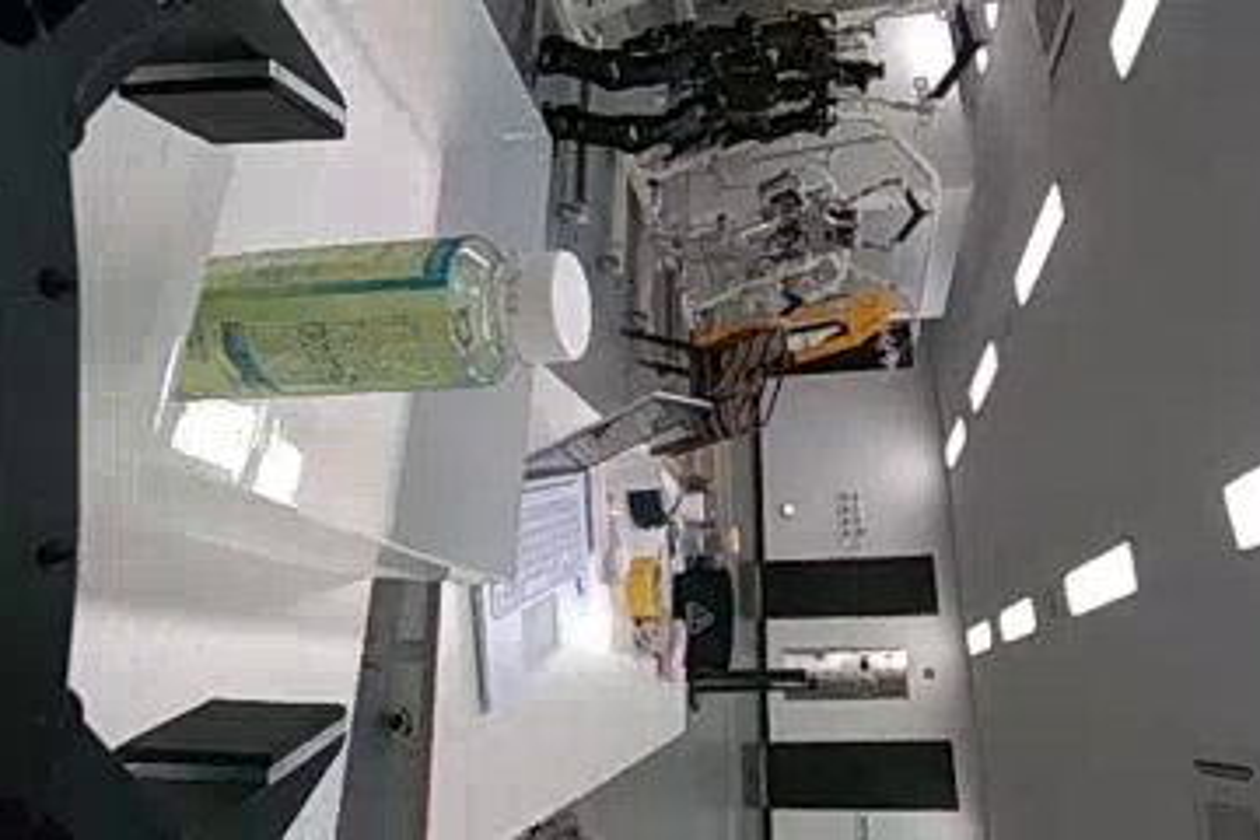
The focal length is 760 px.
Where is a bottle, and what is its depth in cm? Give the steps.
Position in the image: (372, 320)
Opposite edges: (378, 242), (385, 389)
Size in pixels = √((385 − 378)² + (389 − 242)²) = 147 px
True size ≈ 5.2 cm
Distance = focal length × true size / size in pixels = 760 × 5.2 / 147 = 26.9 cm
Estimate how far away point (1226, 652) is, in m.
3.170
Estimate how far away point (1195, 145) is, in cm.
343.1
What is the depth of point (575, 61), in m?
2.897
